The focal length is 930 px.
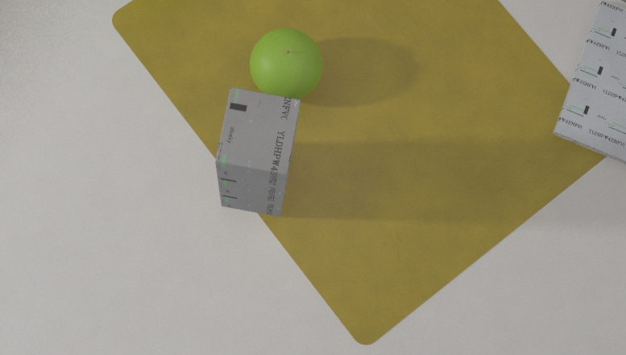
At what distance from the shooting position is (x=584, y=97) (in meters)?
1.119

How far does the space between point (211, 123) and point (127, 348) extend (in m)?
0.274

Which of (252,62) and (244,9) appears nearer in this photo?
(252,62)

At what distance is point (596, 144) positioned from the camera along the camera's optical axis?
3.627ft

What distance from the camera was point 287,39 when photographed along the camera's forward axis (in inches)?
40.95

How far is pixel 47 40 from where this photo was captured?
3.613 feet

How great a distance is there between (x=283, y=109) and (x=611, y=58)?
47.0 centimetres

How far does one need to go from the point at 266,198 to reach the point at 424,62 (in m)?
0.282

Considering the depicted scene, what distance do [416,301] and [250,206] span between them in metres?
0.218

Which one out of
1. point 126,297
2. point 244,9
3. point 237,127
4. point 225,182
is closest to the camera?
point 237,127

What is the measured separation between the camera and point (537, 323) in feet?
3.479

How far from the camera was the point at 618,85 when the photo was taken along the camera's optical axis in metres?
1.125

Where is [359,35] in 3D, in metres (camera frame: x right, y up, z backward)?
(0.057, 0.173, -1.129)

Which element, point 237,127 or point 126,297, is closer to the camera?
point 237,127

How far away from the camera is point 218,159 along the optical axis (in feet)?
2.856

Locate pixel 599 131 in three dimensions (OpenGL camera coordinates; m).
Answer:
(0.343, 0.055, -1.110)

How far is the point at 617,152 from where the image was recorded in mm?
1105
